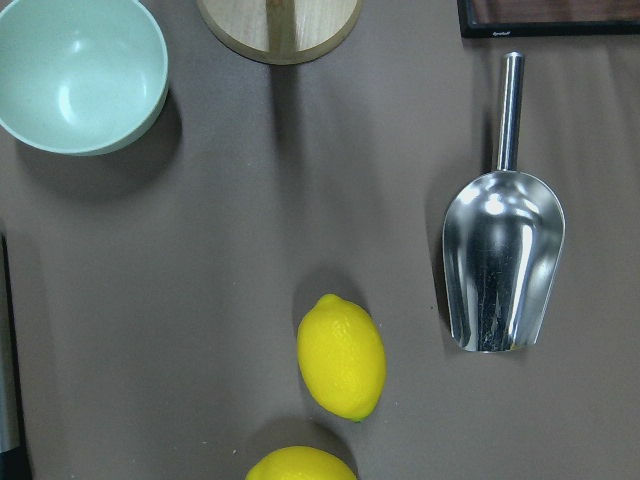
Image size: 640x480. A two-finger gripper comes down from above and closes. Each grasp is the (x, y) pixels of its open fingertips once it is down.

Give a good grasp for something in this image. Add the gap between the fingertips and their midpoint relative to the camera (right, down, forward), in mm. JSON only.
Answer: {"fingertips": [[294, 395], [383, 314]], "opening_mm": 90, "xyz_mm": [14, 87, 347]}

